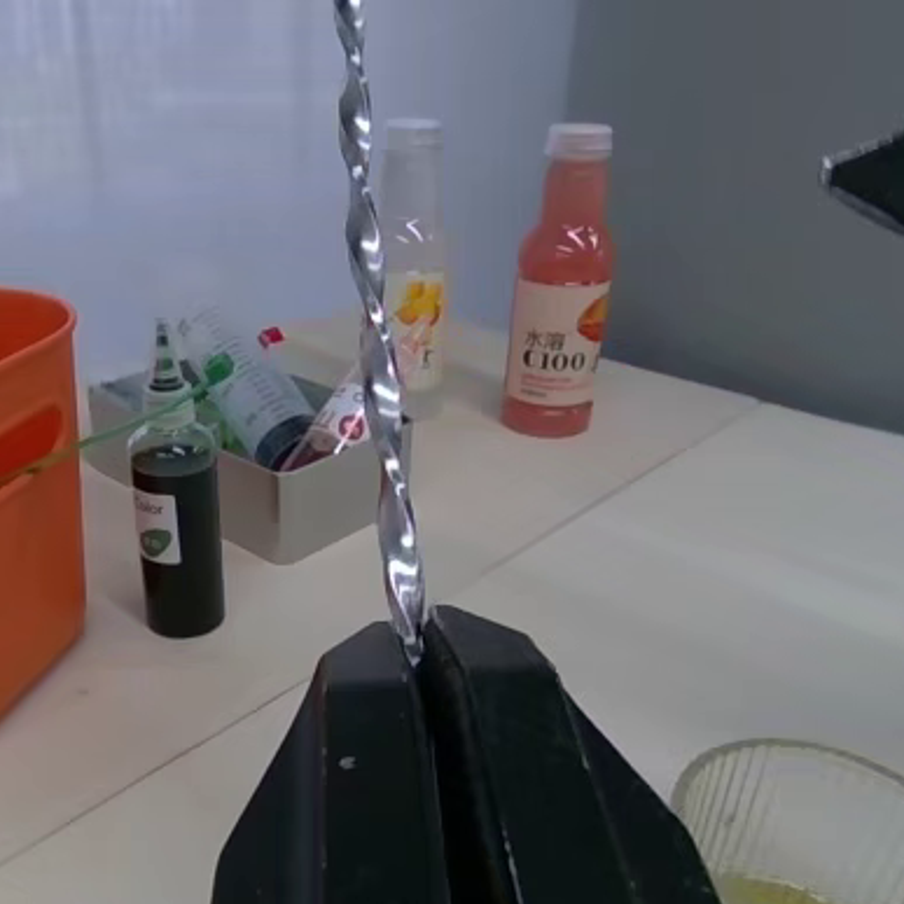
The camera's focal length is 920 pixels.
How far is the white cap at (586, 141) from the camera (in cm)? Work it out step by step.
Actual size ≈ 3.9 cm
Edge pixels: (547, 141), (610, 141)
Size in the image = 610 − 547 = 63 px
Depth = focal length × actual size ÷ size in the image = 920 × 3.9 ÷ 63 = 57.0 cm
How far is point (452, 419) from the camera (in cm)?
66.8
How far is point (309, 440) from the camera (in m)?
0.506
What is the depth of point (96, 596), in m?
0.467
